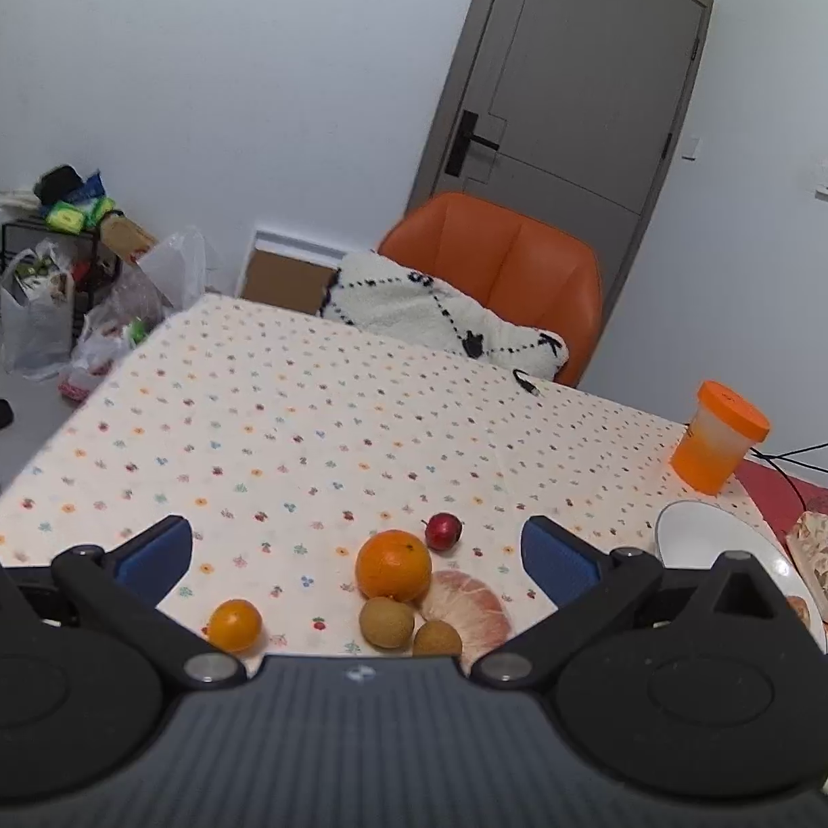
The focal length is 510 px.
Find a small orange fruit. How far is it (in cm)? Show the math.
Location: (392, 561)
Opposite edges: (355, 561), (431, 569)
Size in pixels = √((431 - 355)² + (569 - 561)²) = 76 px
True size ≈ 4.0 cm
Depth = focal length · true size / size in pixels = 510 · 4.0 / 76 = 26.8 cm
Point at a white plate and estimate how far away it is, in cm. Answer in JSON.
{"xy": [693, 530], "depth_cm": 36.0}
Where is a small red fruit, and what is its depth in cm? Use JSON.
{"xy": [444, 527], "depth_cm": 30.1}
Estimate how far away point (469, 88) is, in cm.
140.8
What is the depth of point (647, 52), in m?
1.263
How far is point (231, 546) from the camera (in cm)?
26.6
